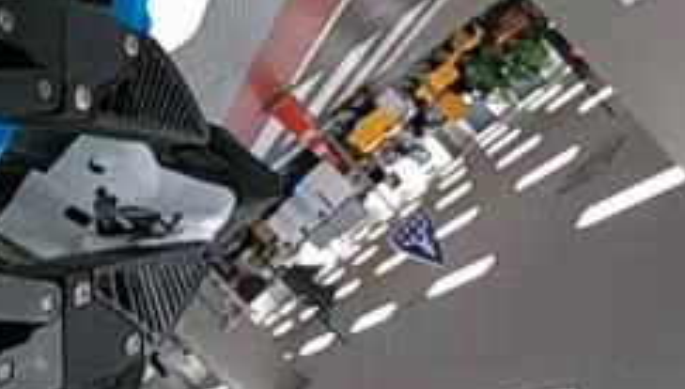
Question: Identify the one closer to the camera: the spot at pixel column 210, row 74 or the spot at pixel column 489, row 350.
Answer: spot at pixel column 210, row 74

Question: Estimate how far the spot at pixel column 610, row 26 lies from the spot at pixel column 525, row 74 in the physical scene. [m] Leave out the unit.
Answer: 7.19

Question: Report the depth value at the spot at pixel column 525, row 74. [m] Leave out the unit.
Answer: 9.12

Question: How far is the spot at pixel column 291, row 238 from me, looking through this camera? [m] Leave out the unit.
Answer: 8.74

